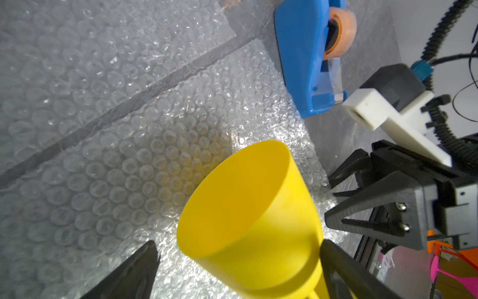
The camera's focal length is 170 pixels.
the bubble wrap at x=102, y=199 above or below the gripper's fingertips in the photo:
Above.
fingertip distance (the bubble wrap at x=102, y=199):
89 mm.
